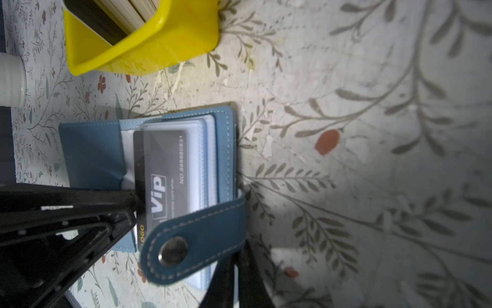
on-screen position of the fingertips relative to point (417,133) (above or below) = below
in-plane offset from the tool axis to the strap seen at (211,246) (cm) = 1 left and 3 up
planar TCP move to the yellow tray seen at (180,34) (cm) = 3 left and 10 up
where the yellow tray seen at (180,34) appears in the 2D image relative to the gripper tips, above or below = above
